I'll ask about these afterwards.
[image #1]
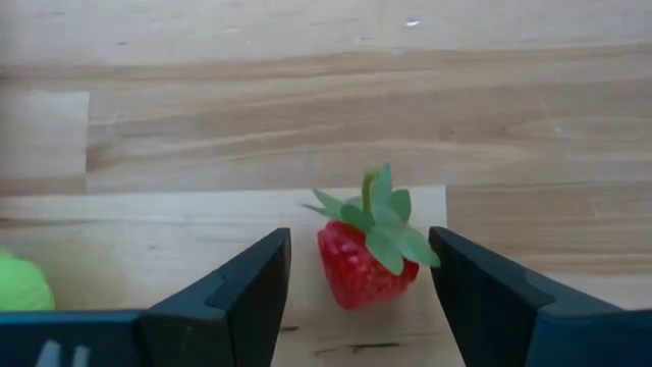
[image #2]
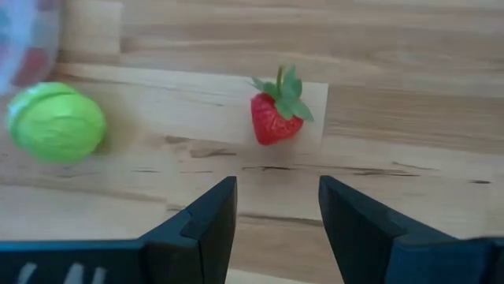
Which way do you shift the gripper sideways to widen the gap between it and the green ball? Right.
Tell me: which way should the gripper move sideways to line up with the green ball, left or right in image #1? Left.
